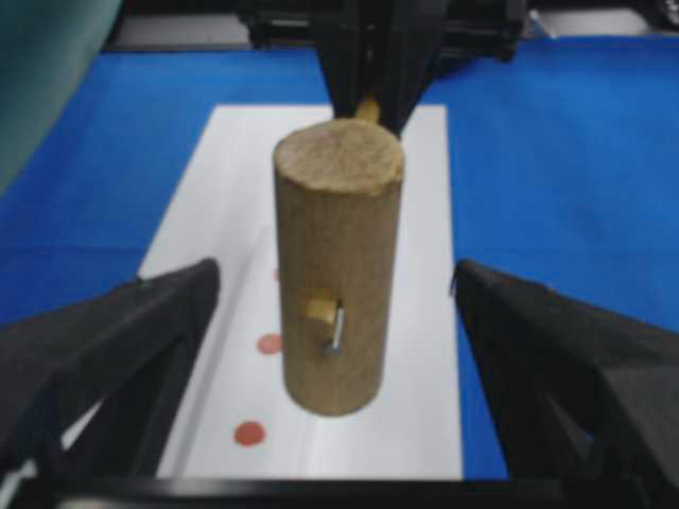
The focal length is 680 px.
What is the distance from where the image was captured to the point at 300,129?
0.732ft

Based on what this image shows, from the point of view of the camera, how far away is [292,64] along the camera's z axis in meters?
0.728

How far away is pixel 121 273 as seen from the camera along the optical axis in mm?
494

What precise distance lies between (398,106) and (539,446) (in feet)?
0.706

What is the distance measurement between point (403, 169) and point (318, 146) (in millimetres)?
28

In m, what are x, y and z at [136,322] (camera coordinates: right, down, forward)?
(-0.033, 0.013, 0.118)

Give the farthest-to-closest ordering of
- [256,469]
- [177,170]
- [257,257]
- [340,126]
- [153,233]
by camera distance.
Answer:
[177,170] → [153,233] → [257,257] → [256,469] → [340,126]

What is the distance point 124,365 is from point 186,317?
3.1cm

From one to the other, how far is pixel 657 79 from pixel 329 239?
576 millimetres

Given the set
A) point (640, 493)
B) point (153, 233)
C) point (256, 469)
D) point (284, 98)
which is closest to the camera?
point (640, 493)

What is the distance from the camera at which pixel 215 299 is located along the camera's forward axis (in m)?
0.167

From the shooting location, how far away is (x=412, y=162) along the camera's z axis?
1.888ft

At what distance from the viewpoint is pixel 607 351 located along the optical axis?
98 millimetres

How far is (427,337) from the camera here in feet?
1.409

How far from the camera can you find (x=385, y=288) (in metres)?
0.235

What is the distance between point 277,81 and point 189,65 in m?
0.111

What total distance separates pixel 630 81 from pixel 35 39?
58.1 centimetres

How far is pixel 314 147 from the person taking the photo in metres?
0.215

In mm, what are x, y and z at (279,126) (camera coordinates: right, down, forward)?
(-45, -116, 632)

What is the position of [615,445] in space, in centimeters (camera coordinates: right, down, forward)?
(3.8, 2.6, 8.8)

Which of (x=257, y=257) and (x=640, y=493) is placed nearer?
(x=640, y=493)

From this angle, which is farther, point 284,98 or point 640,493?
point 284,98

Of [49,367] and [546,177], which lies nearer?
[49,367]
